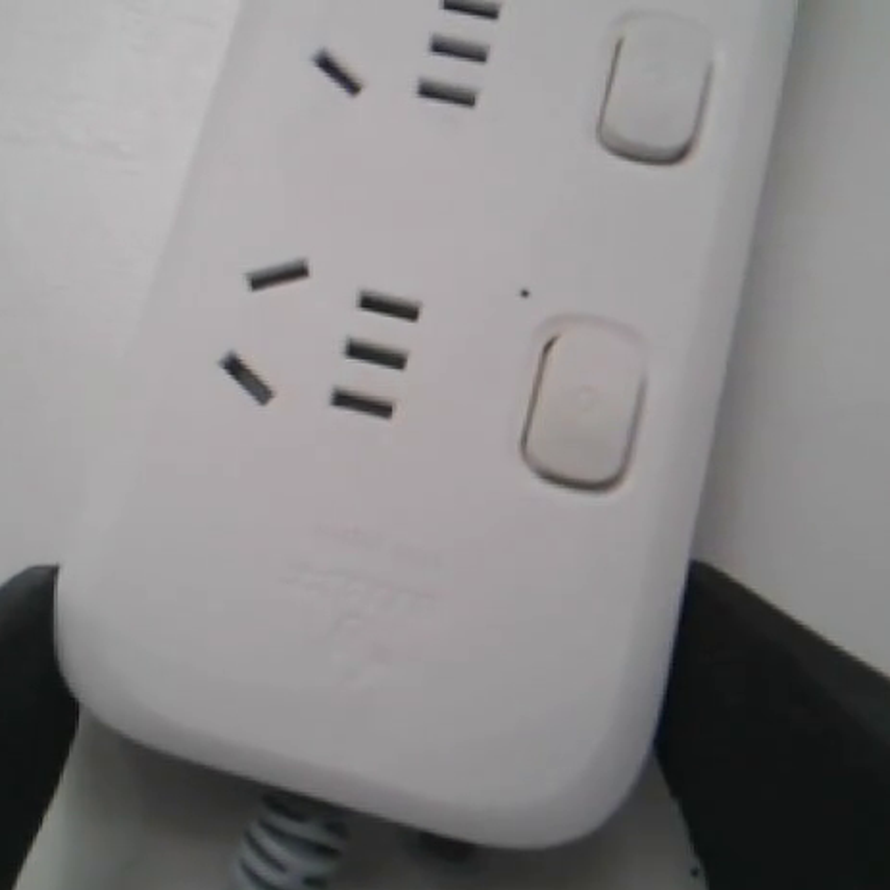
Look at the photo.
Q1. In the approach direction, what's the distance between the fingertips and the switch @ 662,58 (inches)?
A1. 1.1 inches

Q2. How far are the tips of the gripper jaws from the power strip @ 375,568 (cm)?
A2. 2.1 centimeters

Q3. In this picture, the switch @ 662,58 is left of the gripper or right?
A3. right

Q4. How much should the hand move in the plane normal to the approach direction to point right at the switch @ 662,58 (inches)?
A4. right 1.5 inches, then up 2.8 inches

